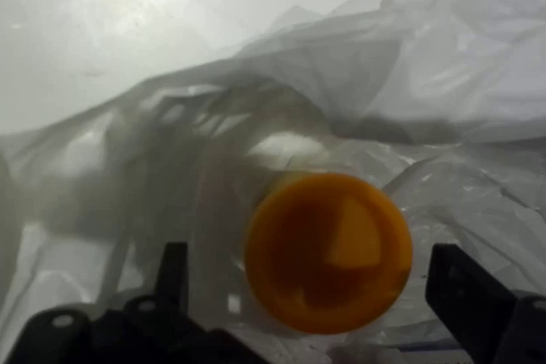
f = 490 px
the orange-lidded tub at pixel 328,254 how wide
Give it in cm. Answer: about 5.0 centimetres
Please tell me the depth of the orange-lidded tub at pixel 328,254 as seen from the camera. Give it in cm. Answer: about 14.8 centimetres
